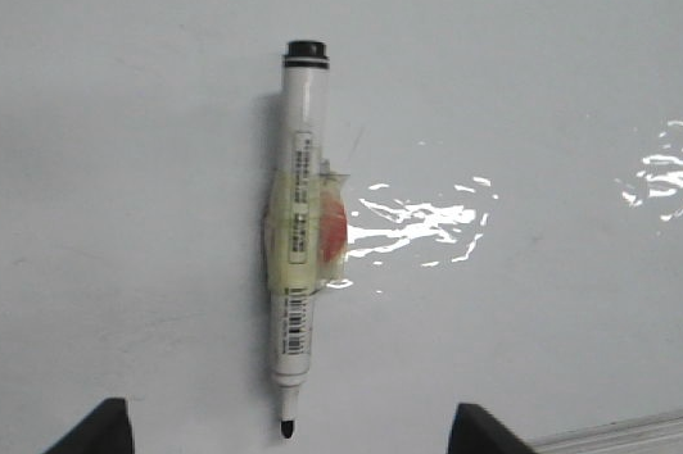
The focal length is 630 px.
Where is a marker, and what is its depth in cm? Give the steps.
Pixel: (293, 221)
Edge pixels: (282, 433), (306, 42)
Apparent size = sqrt((306 - 282)^2 + (433 - 42)^2) = 392 px
True size ≈ 13.5 cm
Distance from the camera = focal length * true size / apparent size = 630 * 13.5 / 392 = 21.7 cm
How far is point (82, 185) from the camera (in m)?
0.23
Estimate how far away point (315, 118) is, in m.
0.21
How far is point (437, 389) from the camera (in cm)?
24.9
